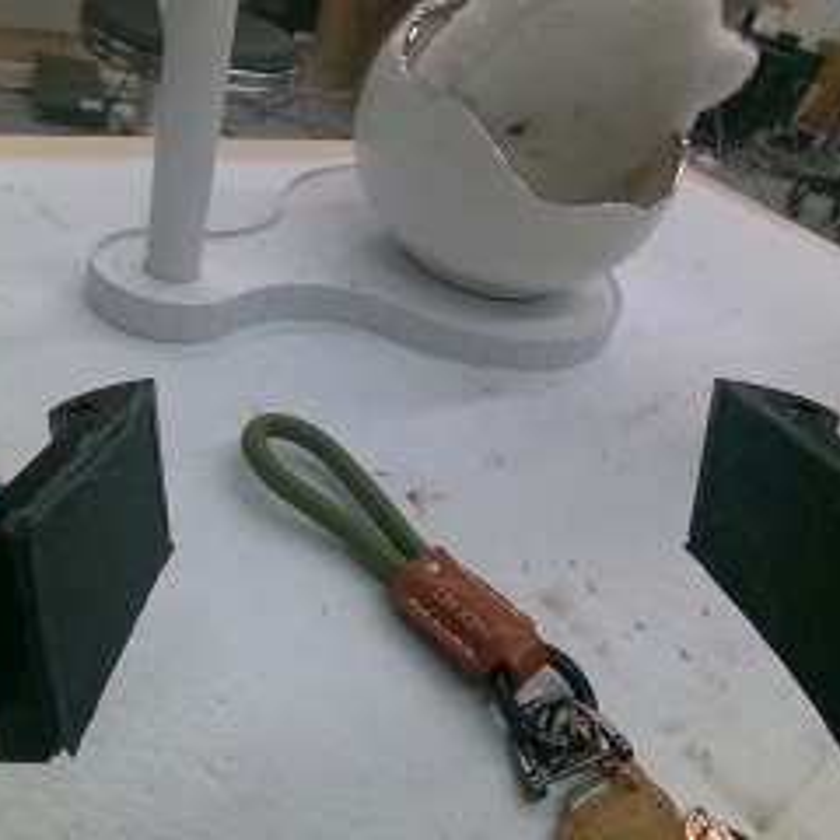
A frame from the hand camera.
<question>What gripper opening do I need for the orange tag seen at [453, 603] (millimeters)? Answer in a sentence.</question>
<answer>A grasp on the orange tag seen at [453, 603] requires a jaw opening of about 20 mm.</answer>
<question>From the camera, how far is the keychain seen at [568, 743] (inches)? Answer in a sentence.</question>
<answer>Along the camera's viewing axis, the keychain seen at [568, 743] is 7 in out.</answer>
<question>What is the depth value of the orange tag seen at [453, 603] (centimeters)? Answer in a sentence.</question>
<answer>The distance between the lens and the orange tag seen at [453, 603] is 19 cm.</answer>
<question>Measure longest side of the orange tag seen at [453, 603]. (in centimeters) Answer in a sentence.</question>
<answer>Physically, the orange tag seen at [453, 603] is about 4 cm in length.</answer>
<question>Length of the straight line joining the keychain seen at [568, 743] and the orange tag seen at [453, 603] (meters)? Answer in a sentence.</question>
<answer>The segment joining the keychain seen at [568, 743] and the orange tag seen at [453, 603] has a length of 0.04 m.</answer>
